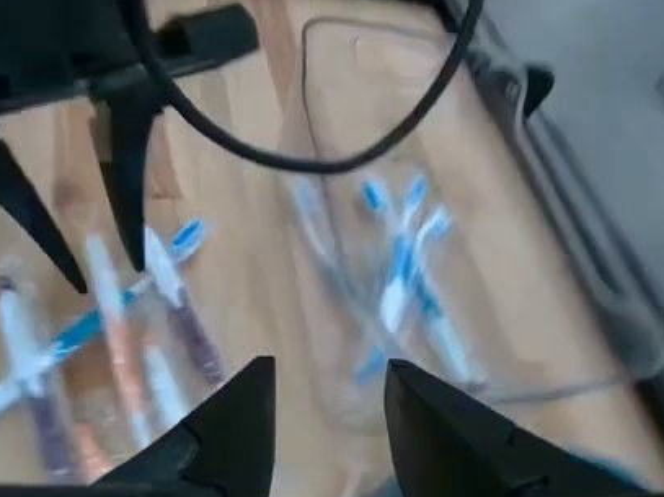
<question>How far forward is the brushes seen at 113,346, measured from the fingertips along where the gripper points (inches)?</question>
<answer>6.8 inches</answer>
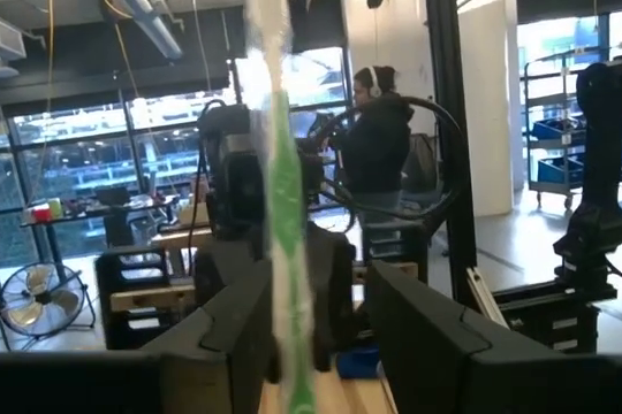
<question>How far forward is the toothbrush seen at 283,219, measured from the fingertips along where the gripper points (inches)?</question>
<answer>0.8 inches</answer>
